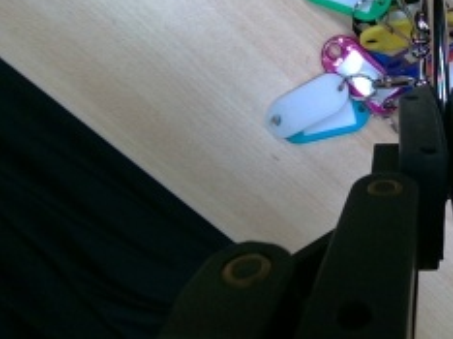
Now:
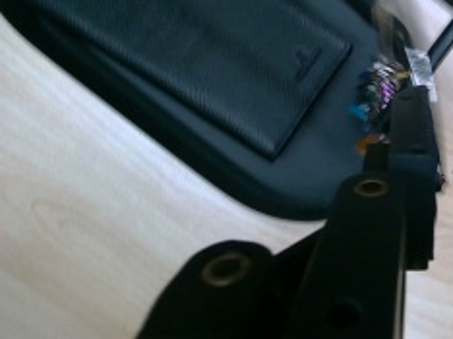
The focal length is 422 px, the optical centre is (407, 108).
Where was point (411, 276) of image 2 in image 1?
out of view
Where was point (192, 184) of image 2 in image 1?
out of view
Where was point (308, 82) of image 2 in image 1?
out of view
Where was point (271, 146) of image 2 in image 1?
out of view
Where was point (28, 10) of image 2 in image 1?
out of view
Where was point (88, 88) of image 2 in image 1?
out of view
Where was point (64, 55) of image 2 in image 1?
out of view
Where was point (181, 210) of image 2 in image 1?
out of view
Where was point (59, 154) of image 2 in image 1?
out of view
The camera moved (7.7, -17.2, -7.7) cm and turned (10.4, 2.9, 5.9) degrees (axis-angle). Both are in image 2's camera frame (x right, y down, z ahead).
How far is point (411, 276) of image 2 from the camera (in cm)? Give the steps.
In image 1: out of view, so can't triangulate
Estimated depth ≈ 30.4 cm
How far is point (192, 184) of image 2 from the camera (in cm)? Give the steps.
In image 1: out of view, so can't triangulate
Estimated depth ≈ 28.5 cm
